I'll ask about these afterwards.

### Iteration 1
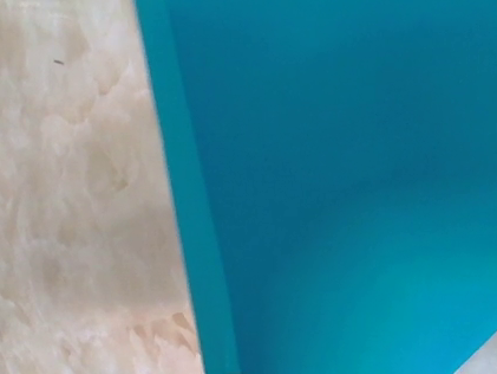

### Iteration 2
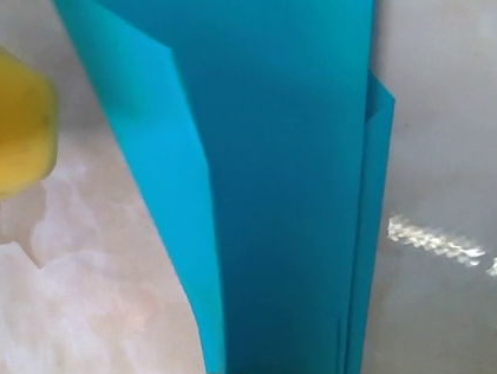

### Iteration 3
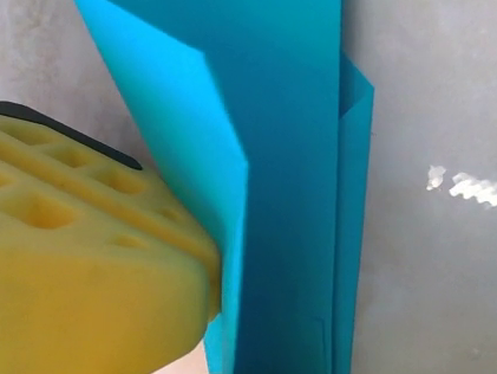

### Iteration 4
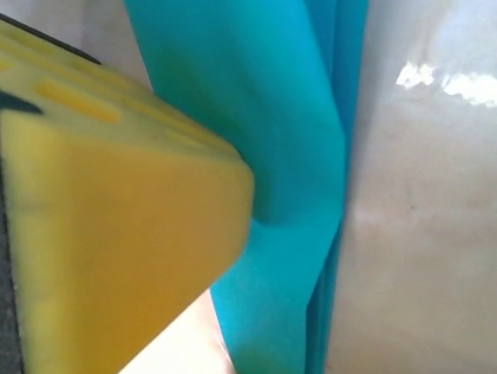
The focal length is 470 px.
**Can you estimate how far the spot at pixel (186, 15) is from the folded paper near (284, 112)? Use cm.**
2

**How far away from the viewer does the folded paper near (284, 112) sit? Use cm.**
7

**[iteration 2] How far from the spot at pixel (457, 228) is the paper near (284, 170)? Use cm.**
3

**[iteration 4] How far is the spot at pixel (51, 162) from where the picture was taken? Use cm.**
4

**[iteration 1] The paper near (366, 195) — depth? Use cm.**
13

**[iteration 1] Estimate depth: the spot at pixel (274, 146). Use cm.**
15

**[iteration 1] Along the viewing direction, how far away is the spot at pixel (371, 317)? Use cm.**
14

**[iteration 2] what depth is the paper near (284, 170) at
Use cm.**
9

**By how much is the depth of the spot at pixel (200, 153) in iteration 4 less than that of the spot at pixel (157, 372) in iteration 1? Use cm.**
17

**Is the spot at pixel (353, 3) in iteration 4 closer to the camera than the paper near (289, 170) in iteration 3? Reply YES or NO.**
YES

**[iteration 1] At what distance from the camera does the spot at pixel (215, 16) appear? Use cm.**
16

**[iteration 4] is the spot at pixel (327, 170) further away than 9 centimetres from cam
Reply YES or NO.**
NO

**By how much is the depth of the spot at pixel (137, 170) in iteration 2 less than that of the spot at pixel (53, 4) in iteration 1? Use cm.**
11

